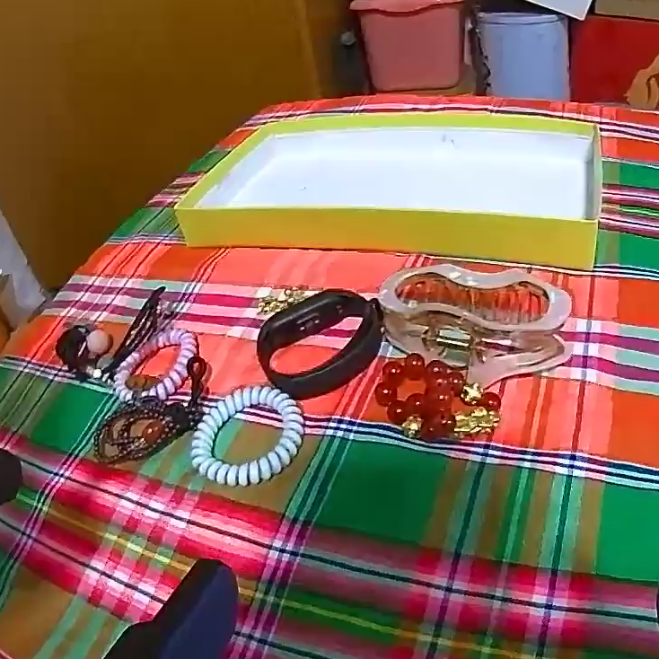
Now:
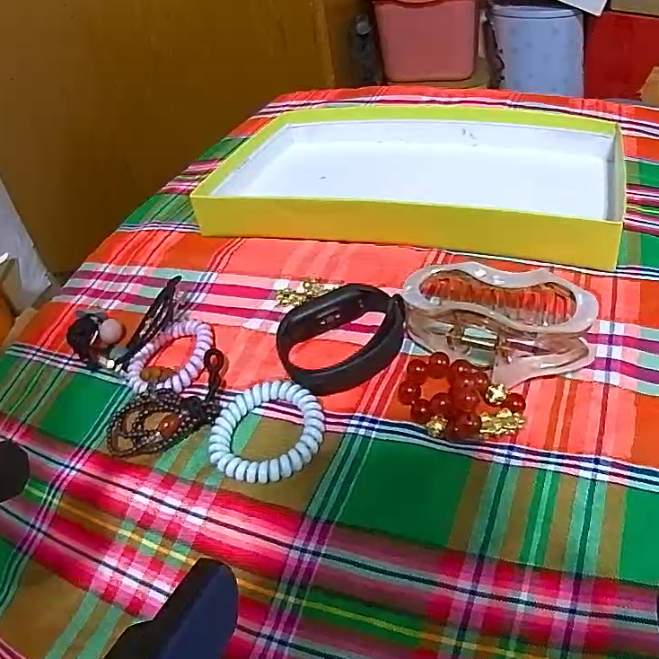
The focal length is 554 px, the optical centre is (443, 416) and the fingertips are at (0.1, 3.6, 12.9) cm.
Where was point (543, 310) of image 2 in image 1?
[518, 309]
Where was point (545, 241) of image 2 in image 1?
[522, 243]
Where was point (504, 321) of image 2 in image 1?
[478, 322]
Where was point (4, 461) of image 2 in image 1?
out of view
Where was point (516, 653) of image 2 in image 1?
[492, 648]
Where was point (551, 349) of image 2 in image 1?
[526, 347]
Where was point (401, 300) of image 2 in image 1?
[378, 304]
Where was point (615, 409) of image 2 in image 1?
[592, 406]
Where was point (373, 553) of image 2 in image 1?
[351, 552]
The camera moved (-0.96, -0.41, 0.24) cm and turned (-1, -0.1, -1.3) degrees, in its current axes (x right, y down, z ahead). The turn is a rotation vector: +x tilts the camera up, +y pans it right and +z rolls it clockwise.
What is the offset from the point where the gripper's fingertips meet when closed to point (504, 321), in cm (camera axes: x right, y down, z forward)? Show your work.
In image 1: (478, 322)
Lens distortion: small
Corrected for the turn = (478, 322) rotated by (1, 0.1, 1.3) degrees = (481, 313)
Parallax in x = 481 - 504 = -23 px
Pixels from centre = 481 - 443 = 38 px
Depth = (focal length * move right - pixels from centre * move ahead) / parallax = (554 * (-0.96) - 38 * 0.24) / (-23) = (-531.84 - 9.12) / (-23) = -540.96 / (-23) = 23.5 cm
Right of the camera = (x - centre x) * depth / focal length = (504 - 443) * 23.5 / 554 = 2.6 cm
Down from the camera = (y - centre y) * depth / focal length = (321 - 416) * 23.5 / 554 = -4.0 cm
From the fingertips = (right, down, depth) - fingertips = (2.6, -4.0, 23.5) - (0.1, 3.6, 12.9) = (2.5, -7.6, 10.6) cm
If I closed now, would that point be between the fingertips? no
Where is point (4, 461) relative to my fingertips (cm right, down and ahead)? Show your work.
In image 1: out of view, so can't triangulate
Estimated depth: about 13.8 cm
Right of the camera: about -14.3 cm
Down from the camera: about 1.4 cm
From the fingertips = (right, down, depth) - fingertips = (-14.3, 1.4, 13.8) - (0.1, 3.6, 12.9) = (-14.4, -2.2, 0.9) cm
If I closed now, would that point be between the fingertips? no
